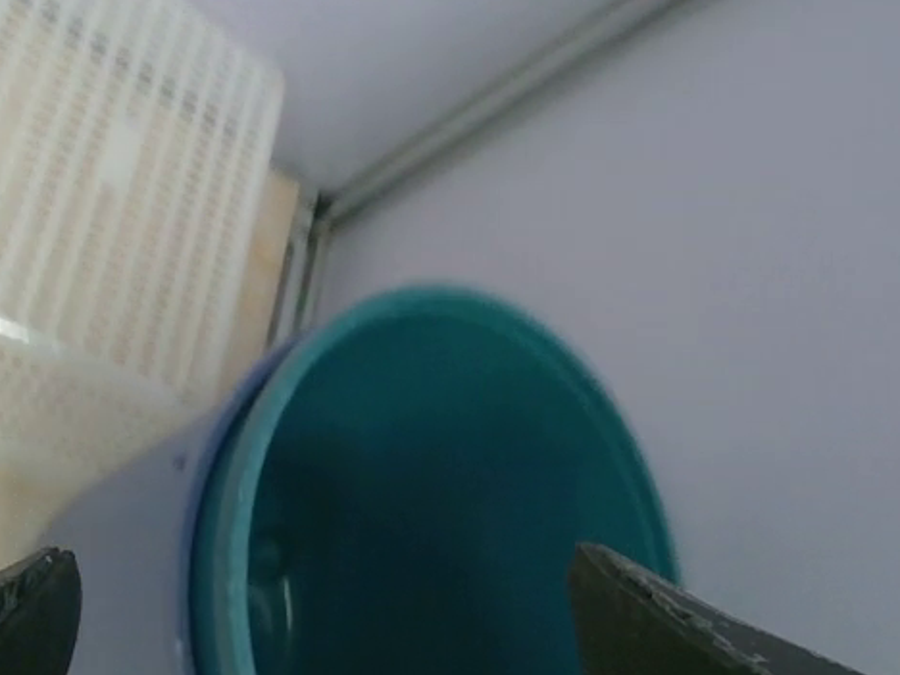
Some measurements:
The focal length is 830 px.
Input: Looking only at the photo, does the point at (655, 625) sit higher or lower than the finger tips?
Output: Lower.
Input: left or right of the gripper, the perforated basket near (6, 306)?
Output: Left.
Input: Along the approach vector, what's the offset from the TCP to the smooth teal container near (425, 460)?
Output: 20.1 cm.
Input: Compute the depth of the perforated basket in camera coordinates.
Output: 43.2 cm.
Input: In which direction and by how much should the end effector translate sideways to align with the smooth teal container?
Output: Right: 4.8 cm.
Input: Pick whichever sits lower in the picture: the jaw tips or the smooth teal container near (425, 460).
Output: The jaw tips.
